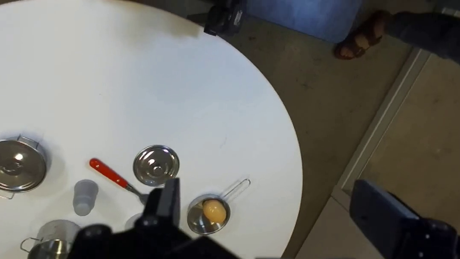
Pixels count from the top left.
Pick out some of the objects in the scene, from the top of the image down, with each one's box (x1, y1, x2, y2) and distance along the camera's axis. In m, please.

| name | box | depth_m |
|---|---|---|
| round metal lid | [133, 145, 179, 187] | 0.624 |
| open metal pot | [187, 178, 251, 235] | 0.697 |
| gray plastic cup | [73, 179, 98, 216] | 0.604 |
| yellow egg | [203, 199, 226, 224] | 0.676 |

